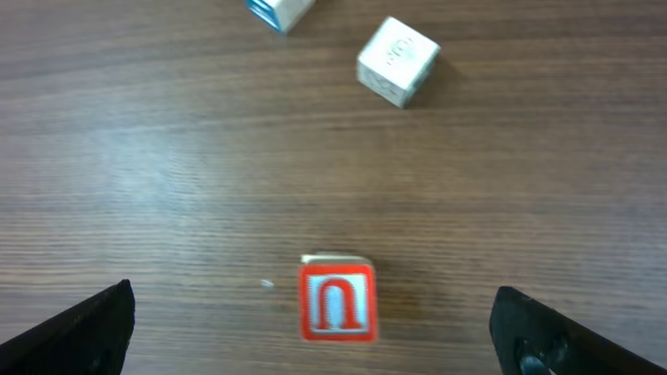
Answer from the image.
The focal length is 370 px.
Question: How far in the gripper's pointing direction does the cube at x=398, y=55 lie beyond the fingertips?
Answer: 130 mm

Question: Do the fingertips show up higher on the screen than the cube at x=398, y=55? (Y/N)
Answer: N

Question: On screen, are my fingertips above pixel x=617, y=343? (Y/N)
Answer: Y

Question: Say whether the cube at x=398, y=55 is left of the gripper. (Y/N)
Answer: N

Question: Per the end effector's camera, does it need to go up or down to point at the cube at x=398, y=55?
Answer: up

